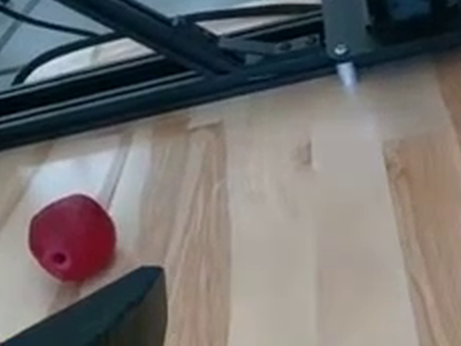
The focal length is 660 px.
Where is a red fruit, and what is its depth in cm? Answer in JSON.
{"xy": [73, 235], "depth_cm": 35.0}
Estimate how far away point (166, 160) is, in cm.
44.4
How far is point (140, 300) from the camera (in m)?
0.092
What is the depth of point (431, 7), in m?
0.453
